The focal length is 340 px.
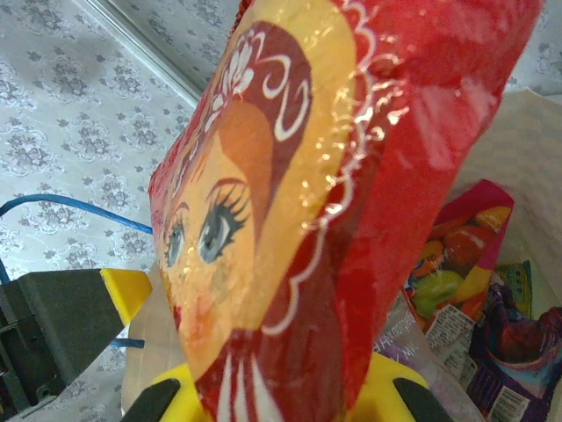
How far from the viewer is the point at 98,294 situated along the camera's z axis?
18.8 cm

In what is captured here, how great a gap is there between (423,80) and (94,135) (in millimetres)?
559

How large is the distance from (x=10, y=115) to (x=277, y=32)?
0.504 meters

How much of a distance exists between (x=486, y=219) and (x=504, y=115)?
96mm

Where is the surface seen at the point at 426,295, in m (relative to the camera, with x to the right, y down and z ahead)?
(0.106, 0.062, 0.250)

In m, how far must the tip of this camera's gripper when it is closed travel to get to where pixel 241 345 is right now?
0.041

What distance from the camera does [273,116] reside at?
6.6cm

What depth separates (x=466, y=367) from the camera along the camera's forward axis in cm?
27.6

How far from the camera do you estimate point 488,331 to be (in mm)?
268

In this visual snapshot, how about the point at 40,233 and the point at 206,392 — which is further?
the point at 40,233

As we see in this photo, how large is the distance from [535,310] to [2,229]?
59.7cm

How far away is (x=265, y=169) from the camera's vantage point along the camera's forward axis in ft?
0.206

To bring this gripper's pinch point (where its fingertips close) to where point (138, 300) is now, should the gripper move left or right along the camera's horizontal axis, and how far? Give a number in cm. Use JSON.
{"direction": "left", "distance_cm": 8.8}

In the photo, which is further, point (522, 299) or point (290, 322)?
point (522, 299)

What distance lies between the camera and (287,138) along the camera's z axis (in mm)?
61

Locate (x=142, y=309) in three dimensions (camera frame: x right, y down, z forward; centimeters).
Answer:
(-9.5, 6.6, 23.3)

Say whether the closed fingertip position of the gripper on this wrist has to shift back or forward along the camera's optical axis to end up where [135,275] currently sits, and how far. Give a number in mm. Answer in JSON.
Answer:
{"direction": "forward", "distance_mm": 122}

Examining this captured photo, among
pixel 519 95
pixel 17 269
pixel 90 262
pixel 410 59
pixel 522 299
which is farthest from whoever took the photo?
pixel 90 262

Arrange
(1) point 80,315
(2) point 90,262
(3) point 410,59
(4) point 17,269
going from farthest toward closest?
(2) point 90,262 → (4) point 17,269 → (1) point 80,315 → (3) point 410,59

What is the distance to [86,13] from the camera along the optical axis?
1.606ft

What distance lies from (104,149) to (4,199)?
0.479 ft

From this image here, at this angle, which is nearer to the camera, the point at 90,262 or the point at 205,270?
the point at 205,270

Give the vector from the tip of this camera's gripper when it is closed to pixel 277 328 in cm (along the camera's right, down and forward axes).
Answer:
(-0.2, -1.7, -4.0)

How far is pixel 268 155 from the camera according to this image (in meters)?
0.063

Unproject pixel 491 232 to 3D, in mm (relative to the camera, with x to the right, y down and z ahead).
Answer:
(149, 15, 242)

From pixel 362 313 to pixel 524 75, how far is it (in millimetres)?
484

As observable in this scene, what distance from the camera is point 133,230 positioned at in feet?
1.885
